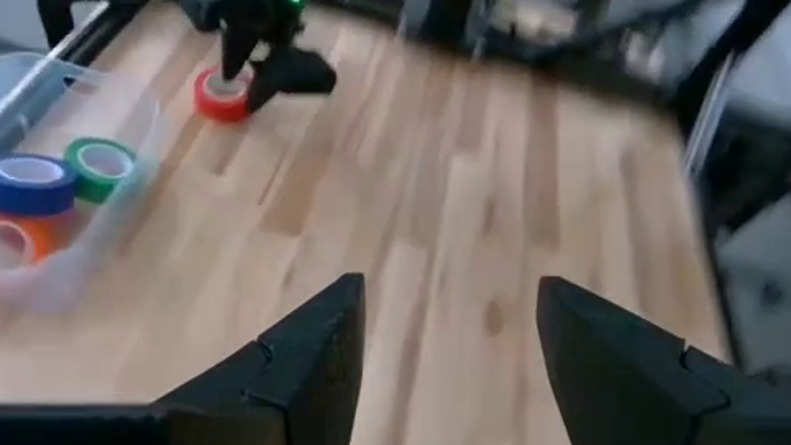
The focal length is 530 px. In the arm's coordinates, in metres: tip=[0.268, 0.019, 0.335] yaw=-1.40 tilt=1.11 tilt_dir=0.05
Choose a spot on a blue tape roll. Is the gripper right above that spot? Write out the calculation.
Blue tape roll: at (28, 181)
Going straight down, the gripper lands: below the picture
Offset right in the picture ≈ -0.251 m
Offset up in the picture ≈ 0.236 m
Picture right, in the arm's axes = (cos(yaw), sin(yaw)) = (cos(-1.40), sin(-1.40)) = (0.170, -0.985)
Picture up, in the arm's axes = (-sin(yaw), cos(yaw)) = (0.985, 0.170)
Move = offset right * picture right + offset up * picture up = -0.251 * (0.170, -0.985) + 0.236 * (0.985, 0.170) = (0.190, 0.287) m
Goal = tip + move = (0.268, 0.019) + (0.190, 0.287) = (0.458, 0.306) m
Length of the move = sqrt(0.190^2 + 0.287^2) = 0.344 m
Lined up (within 0.02 m)? 0.344 >= 0.02, so no
